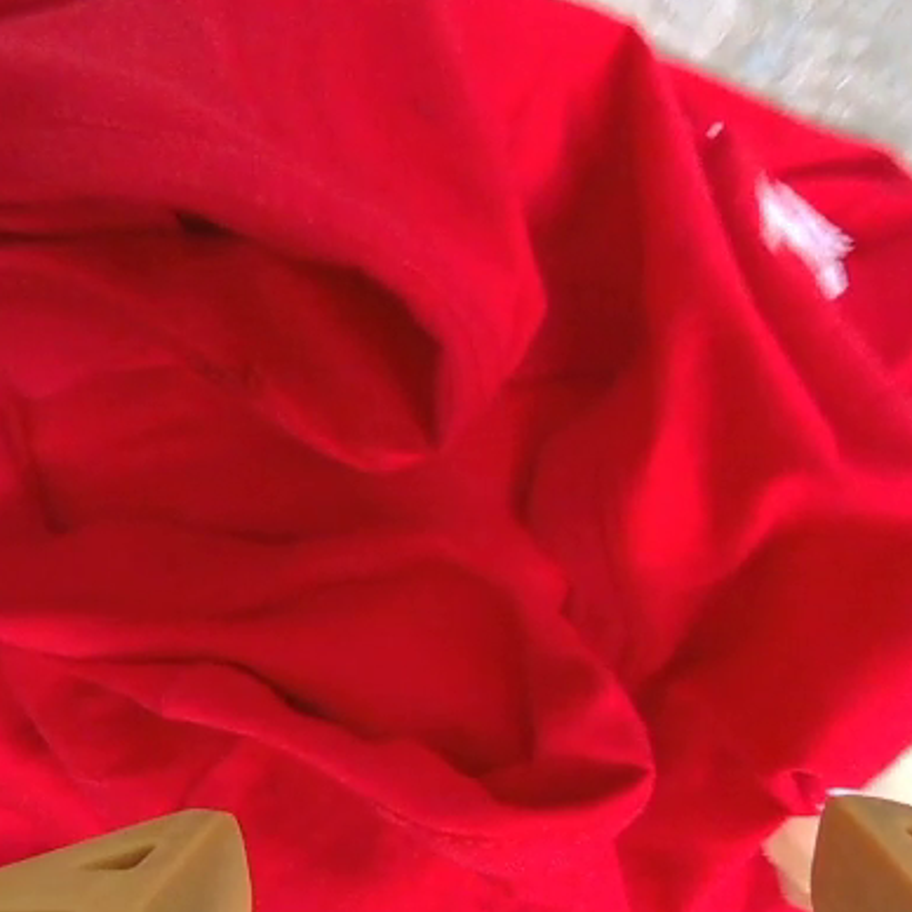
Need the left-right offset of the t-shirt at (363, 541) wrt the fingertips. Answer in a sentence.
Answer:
The side offset from the fingertips to the t-shirt at (363, 541) works out to 2.8 cm left.
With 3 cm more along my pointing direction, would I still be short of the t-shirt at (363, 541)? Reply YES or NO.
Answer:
YES
